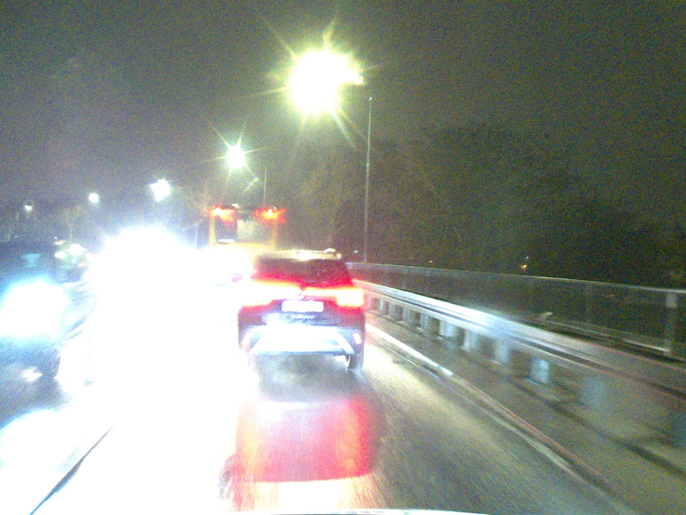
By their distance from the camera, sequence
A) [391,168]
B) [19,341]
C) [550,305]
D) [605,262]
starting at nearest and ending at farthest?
1. [19,341]
2. [550,305]
3. [605,262]
4. [391,168]

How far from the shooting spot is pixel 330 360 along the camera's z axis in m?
8.21

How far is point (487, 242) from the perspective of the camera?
34.2 metres

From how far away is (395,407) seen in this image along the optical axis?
7.12 m

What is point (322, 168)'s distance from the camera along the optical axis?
1513 inches

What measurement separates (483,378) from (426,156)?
2500cm

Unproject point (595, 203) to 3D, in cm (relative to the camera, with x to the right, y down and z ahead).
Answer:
(1209, -248, 3358)

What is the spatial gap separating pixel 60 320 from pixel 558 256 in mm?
25249

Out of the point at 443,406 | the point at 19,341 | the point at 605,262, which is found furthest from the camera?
the point at 605,262

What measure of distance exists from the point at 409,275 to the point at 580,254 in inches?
487

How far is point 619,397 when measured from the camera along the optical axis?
663 centimetres

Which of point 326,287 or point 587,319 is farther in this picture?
point 587,319

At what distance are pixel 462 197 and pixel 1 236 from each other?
86.0ft

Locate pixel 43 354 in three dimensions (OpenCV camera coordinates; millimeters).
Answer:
(-3790, 1171, 8649)

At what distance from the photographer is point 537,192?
1328 inches

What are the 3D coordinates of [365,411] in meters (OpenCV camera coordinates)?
(0.26, 1.72, 8.16)

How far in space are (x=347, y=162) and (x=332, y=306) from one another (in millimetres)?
31981

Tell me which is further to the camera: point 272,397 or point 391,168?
point 391,168

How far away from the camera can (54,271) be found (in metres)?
8.94

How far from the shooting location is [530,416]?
6.42 m

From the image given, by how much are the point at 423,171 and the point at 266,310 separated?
82.9ft

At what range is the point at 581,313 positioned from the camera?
13.1m

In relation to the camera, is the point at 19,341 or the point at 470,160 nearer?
the point at 19,341
